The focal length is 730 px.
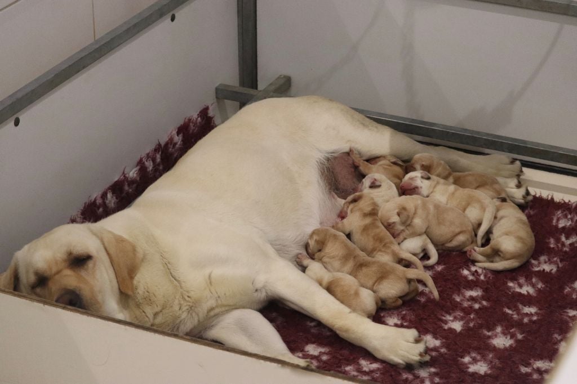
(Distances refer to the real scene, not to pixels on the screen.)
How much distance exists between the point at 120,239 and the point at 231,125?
2.71 ft

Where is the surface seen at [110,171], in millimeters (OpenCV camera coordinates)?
(-660, -76, 2686)

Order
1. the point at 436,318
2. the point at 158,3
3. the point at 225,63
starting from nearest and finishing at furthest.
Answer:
the point at 436,318 < the point at 158,3 < the point at 225,63

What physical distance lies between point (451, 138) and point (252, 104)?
2.79 feet

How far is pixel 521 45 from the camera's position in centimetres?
296

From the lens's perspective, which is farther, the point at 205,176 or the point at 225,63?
the point at 225,63

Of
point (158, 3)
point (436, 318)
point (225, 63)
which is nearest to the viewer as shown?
point (436, 318)

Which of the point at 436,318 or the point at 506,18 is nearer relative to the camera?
the point at 436,318

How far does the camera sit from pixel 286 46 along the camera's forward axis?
11.0 ft

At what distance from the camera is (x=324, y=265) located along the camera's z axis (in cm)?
238

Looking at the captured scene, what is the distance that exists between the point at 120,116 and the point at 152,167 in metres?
0.30

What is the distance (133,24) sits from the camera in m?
2.60

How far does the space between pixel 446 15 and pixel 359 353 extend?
1561mm

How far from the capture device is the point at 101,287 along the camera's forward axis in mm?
1804

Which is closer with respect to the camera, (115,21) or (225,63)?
(115,21)

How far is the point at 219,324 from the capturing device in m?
2.11

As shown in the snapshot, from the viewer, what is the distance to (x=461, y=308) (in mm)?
2352

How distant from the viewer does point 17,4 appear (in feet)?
7.15

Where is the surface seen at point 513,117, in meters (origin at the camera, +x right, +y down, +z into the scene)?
(0.96, -0.32, 3.10)

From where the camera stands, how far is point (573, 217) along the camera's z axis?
2783 millimetres

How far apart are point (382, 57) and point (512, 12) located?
569mm

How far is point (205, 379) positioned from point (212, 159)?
102cm

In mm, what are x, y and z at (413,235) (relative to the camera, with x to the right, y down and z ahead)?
(422, 148, 2457)
